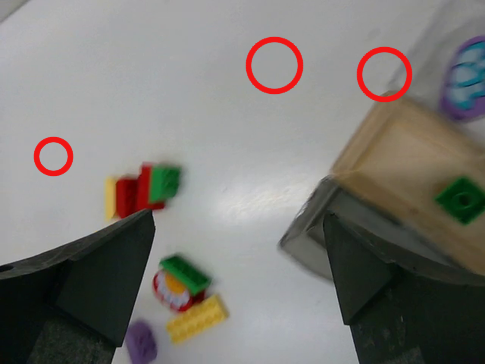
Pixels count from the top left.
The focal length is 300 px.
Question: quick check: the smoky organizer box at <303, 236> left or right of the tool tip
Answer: Right, I think.

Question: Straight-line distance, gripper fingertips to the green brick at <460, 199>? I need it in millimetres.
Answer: Looks like 207 mm.

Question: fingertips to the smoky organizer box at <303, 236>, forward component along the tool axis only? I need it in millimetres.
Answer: Around 79 mm to go.

